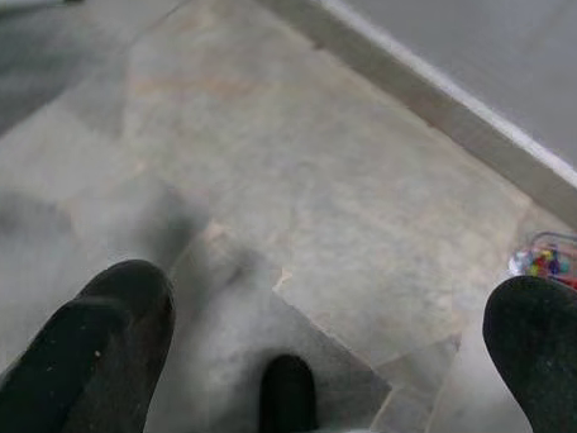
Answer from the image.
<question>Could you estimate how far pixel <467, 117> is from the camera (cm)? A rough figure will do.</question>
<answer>I'd estimate 68 centimeters.</answer>
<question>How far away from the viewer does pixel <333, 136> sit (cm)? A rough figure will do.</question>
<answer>73 centimeters from the camera.</answer>
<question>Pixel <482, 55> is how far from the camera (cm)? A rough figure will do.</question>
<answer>Estimated at 59 centimeters.</answer>
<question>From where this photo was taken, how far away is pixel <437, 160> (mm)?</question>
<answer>Roughly 726 millimeters.</answer>
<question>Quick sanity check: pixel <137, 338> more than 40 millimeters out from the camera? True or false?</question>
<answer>true</answer>
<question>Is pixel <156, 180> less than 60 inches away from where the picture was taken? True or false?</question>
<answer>true</answer>
